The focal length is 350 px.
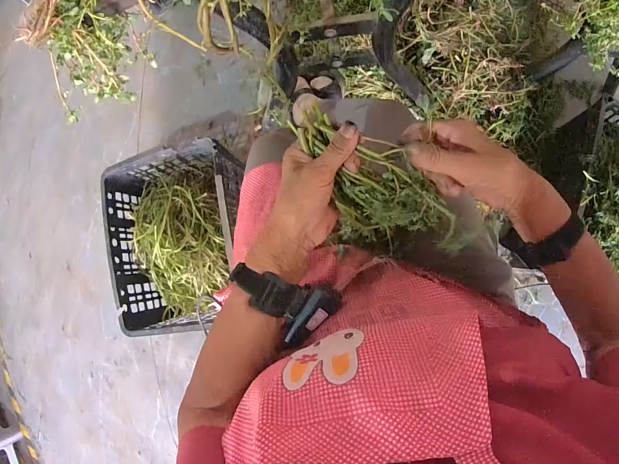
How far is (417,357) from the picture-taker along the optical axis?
23.1cm

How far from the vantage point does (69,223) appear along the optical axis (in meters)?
1.224

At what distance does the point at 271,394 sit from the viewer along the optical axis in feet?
0.769

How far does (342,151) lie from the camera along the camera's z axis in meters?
0.303

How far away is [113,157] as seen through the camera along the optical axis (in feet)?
3.842

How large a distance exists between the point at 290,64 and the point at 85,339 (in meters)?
1.203

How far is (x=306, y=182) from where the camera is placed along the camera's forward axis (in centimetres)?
30.7

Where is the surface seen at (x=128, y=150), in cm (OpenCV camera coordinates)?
(-67.5, -28.7, 115.4)

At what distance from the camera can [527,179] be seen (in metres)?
0.255

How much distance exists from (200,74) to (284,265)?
1079 millimetres

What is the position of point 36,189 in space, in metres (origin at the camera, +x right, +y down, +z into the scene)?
(-1.336, -0.167, 1.314)

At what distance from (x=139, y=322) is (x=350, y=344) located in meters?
0.753

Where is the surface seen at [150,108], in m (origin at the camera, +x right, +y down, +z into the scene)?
(-0.616, -0.456, 1.178)

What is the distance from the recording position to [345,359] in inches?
9.59

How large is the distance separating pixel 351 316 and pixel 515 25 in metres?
1.048

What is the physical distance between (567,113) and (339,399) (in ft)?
3.980

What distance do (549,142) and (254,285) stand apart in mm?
1093

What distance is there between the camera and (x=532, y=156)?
2.863 ft
